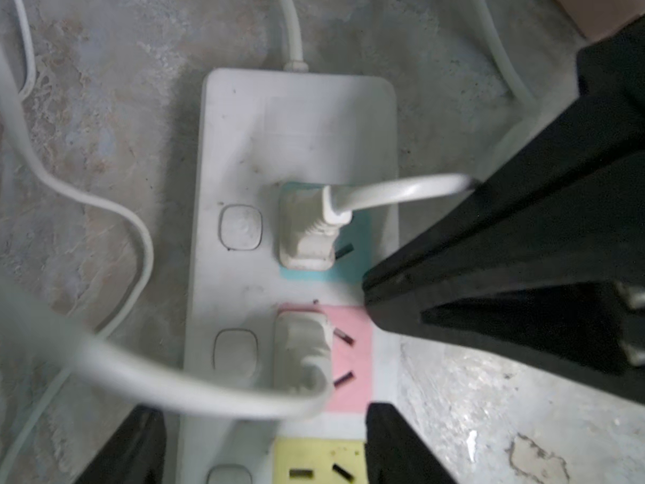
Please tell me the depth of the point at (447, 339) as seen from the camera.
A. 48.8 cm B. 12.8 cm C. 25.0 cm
B
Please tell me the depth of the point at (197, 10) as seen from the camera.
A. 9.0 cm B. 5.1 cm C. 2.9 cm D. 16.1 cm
D
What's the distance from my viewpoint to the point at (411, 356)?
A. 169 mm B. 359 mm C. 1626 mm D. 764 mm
A
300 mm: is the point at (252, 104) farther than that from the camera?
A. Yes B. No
B
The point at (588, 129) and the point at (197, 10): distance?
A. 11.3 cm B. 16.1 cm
B
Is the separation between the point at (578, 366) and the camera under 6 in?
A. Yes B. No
A
